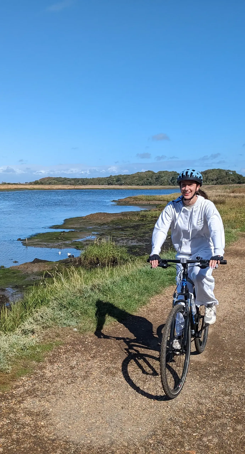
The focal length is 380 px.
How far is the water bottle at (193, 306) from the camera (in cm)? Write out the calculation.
Opposite edges: (192, 296), (195, 314)
Actual size ≈ 20.8 cm
Size in pixels = √((195 - 192)² + (314 - 296)²) = 18 px
Depth = focal length × actual size / size in pixels = 380 × 20.8 / 18 = 439.1 cm
